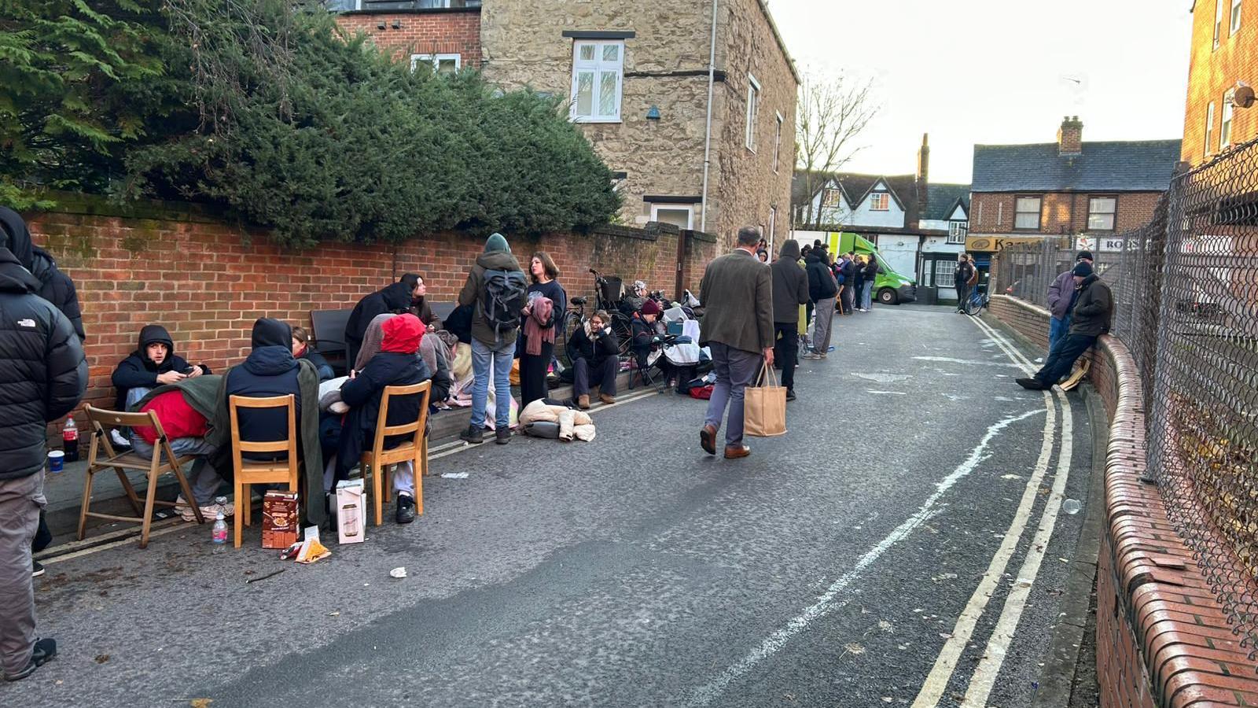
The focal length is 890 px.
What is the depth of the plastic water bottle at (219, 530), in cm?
552.0
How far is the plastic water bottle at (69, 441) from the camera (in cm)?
692.2
